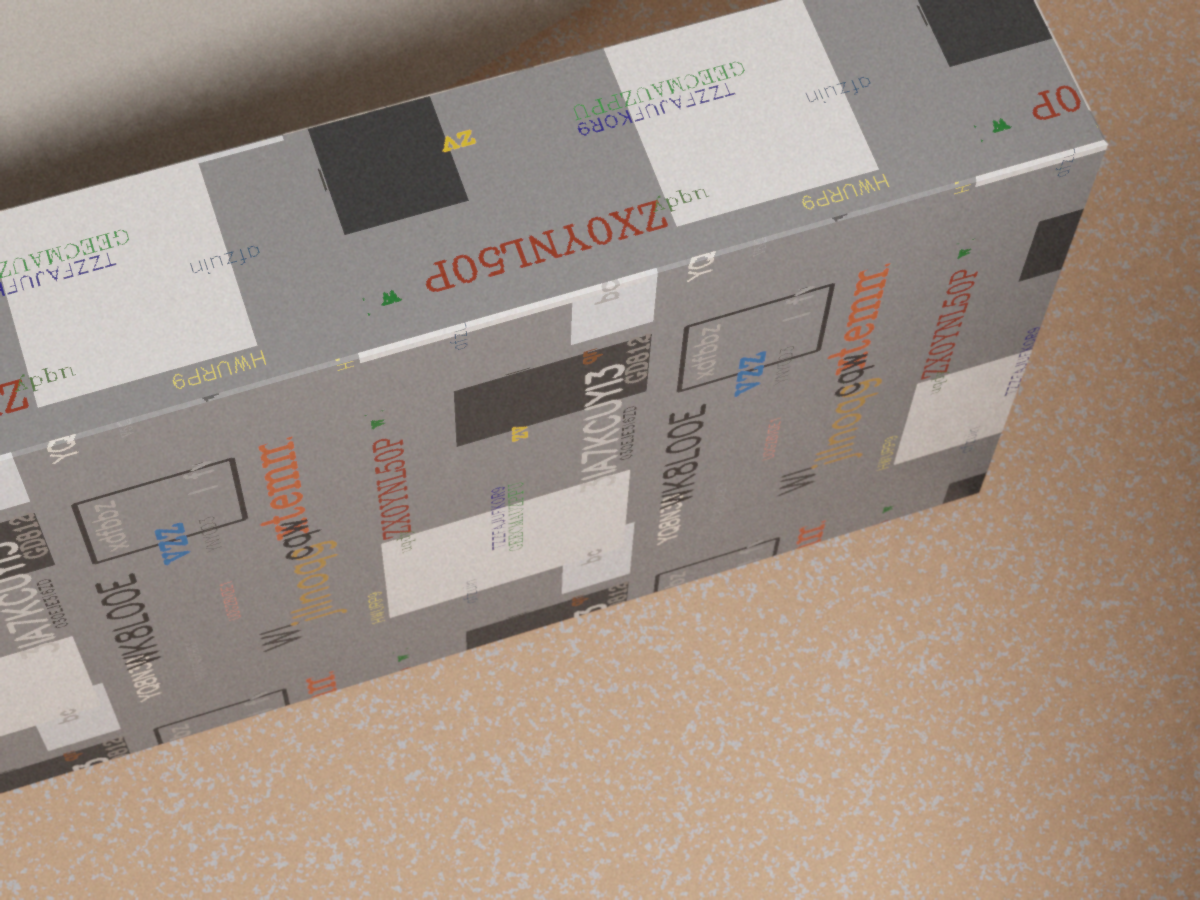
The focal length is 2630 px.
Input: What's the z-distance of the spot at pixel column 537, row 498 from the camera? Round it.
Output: 62 cm
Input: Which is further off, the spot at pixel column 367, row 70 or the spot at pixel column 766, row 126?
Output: the spot at pixel column 367, row 70
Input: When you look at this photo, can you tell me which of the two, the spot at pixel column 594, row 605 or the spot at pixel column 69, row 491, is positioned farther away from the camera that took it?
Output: the spot at pixel column 594, row 605
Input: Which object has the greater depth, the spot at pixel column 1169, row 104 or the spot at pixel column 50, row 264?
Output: the spot at pixel column 1169, row 104
